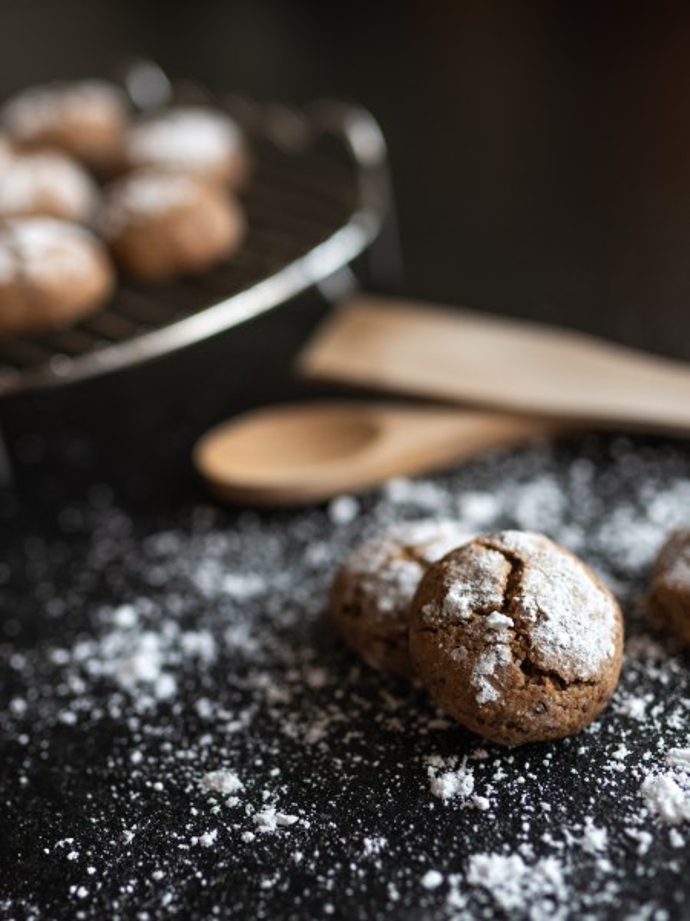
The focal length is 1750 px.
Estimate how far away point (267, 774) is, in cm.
40.6
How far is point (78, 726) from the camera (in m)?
0.429
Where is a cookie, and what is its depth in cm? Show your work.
Location: (515, 637)
Edge pixels: (428, 570), (603, 706)
Size in the image = √((603 − 428)² + (706 − 570)²) = 222 px
True size ≈ 5.0 cm
Depth = focal length × true size / size in the image = 1750 × 5.0 / 222 = 39.4 cm
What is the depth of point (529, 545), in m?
0.407
